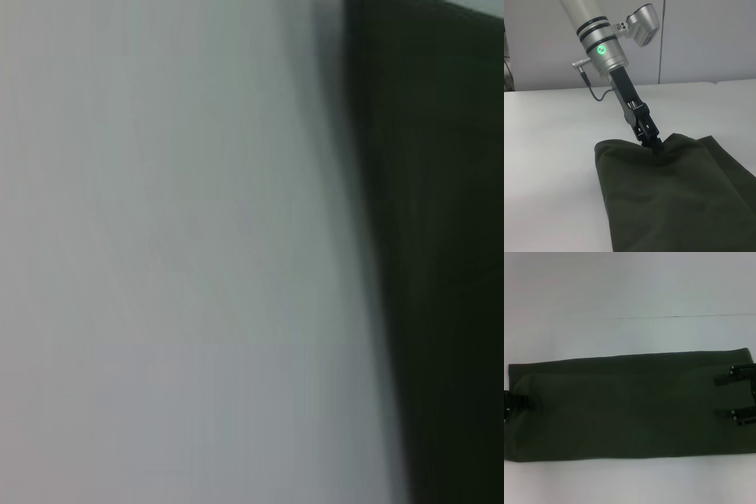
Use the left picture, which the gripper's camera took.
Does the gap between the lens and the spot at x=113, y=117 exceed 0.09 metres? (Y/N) Y
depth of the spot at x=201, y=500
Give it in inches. 7.3 inches from the camera.
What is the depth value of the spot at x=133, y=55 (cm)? It's 20.7 centimetres away.
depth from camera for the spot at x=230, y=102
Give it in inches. Approximately 8.3 inches.
